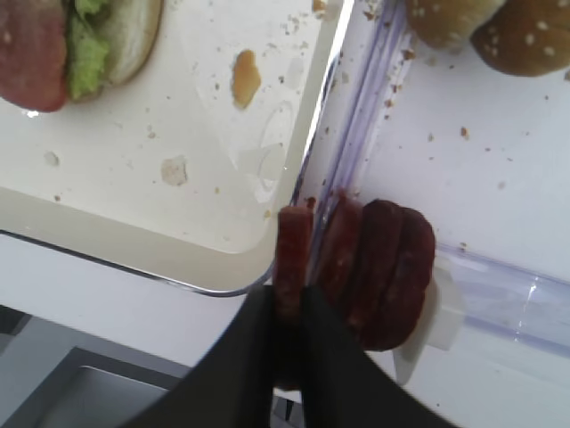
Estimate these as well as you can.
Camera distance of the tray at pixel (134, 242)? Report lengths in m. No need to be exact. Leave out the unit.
0.20
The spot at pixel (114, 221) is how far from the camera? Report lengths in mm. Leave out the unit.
211
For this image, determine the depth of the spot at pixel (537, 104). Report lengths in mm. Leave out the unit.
175
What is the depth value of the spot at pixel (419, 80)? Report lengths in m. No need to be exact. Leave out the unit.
0.18
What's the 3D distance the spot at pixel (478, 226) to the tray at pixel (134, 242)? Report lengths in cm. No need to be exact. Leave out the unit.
16
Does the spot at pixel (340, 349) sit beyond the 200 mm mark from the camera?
nope
